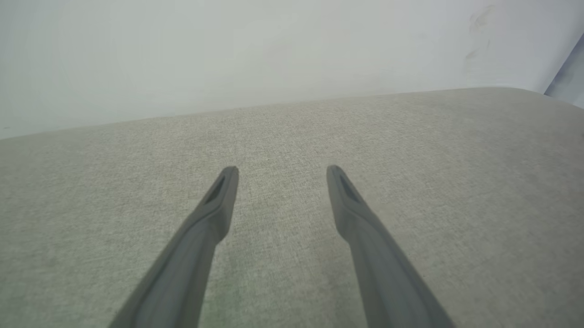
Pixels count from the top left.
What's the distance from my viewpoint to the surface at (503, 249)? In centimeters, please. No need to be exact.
About 13 centimeters.

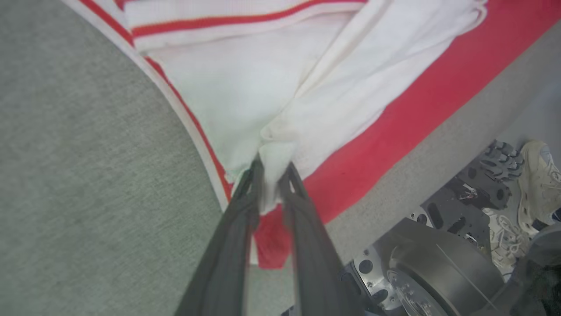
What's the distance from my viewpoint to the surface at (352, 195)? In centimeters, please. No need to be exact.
About 14 centimeters.

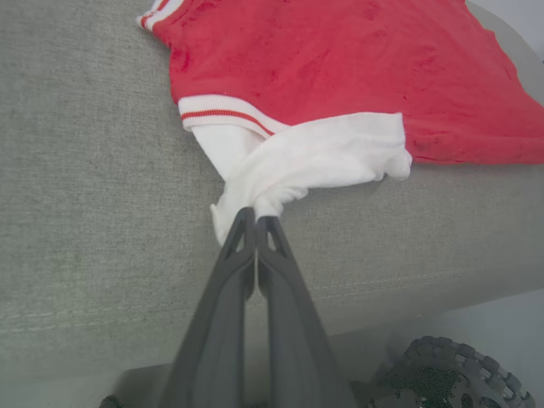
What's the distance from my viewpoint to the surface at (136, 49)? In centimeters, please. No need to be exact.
About 17 centimeters.

